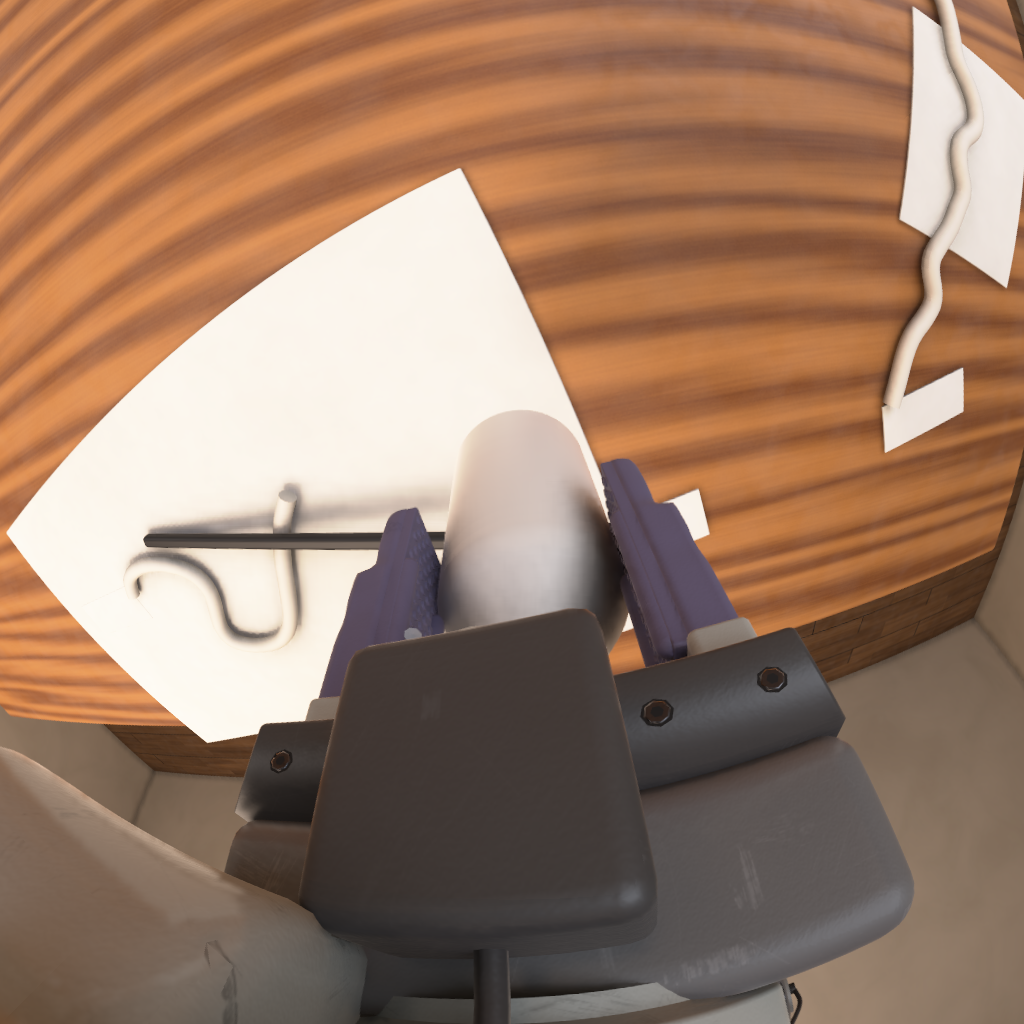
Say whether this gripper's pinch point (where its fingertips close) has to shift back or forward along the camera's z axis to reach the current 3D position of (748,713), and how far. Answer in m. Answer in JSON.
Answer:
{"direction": "back", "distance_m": 0.100}

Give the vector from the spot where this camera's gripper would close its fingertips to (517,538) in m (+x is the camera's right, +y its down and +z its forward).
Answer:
(0.000, 0.004, -0.027)

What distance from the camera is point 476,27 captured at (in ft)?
0.671

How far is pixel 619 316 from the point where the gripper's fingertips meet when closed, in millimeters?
220

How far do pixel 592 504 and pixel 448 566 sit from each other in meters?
0.051

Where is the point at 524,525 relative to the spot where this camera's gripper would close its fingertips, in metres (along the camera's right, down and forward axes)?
(0.002, 0.001, -0.024)

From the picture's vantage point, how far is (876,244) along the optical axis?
0.902 feet

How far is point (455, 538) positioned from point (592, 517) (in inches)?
1.66

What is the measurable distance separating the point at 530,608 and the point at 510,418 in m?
0.104

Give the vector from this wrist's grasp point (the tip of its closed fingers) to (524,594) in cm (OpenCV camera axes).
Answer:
(0.1, 1.8, -3.4)

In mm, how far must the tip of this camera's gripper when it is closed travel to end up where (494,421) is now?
64

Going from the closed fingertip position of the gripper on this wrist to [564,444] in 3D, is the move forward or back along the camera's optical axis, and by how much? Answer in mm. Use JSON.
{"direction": "forward", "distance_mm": 33}

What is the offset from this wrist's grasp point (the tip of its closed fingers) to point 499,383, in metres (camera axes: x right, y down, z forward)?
(-0.010, -0.092, 0.177)

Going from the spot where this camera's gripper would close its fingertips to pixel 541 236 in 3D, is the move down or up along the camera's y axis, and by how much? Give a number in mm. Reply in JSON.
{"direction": "up", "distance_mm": 181}

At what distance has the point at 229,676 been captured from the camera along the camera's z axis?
0.499 metres

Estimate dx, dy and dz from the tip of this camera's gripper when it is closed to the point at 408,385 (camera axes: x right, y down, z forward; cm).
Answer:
(-7.4, -9.2, 17.5)

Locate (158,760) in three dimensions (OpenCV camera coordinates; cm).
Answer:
(-204.5, 143.8, 208.5)

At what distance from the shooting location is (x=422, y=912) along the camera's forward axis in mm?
30

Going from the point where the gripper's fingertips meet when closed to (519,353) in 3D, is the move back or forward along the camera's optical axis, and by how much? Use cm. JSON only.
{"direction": "forward", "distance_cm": 16.7}

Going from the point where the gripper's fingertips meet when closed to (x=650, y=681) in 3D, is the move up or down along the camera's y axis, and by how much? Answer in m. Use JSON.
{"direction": "down", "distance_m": 0.022}
